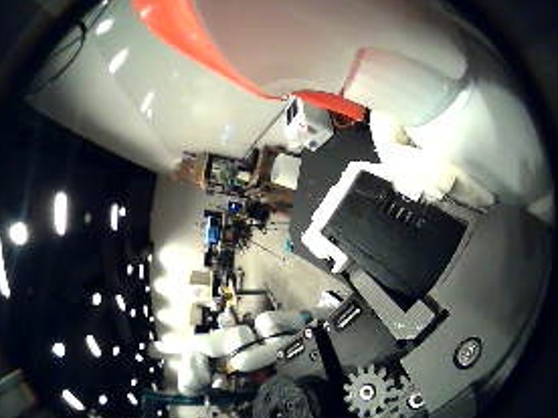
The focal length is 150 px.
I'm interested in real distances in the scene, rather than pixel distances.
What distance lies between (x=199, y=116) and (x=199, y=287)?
233.36 inches

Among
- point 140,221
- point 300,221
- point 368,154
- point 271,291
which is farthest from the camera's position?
point 140,221

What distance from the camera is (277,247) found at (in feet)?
8.77

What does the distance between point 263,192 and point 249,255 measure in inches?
110.77

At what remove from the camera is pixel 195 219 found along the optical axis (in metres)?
5.29

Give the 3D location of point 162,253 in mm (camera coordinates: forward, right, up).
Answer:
(4744, -4401, -1627)

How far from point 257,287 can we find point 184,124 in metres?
3.26

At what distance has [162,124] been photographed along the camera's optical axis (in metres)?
1.32

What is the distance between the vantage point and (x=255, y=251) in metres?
3.63

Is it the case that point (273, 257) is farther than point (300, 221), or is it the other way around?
point (273, 257)

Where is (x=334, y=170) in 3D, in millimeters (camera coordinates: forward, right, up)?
(634, 239, 167)

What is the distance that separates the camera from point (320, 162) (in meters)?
0.74

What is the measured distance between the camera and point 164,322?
164.03 inches

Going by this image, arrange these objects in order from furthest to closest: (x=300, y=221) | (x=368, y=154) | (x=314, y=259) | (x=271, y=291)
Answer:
(x=271, y=291), (x=300, y=221), (x=314, y=259), (x=368, y=154)

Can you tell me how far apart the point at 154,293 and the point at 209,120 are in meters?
6.62

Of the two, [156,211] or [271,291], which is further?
[156,211]

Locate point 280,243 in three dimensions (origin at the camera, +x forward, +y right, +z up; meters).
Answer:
(2.644, 0.020, -0.601)

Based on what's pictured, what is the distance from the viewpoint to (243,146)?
179.0cm

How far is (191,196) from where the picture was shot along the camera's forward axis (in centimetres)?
531.7

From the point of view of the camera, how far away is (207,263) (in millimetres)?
5193

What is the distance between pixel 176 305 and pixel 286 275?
544.1 cm

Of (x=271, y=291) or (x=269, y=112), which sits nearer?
(x=269, y=112)

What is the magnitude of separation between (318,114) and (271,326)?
2.924 feet
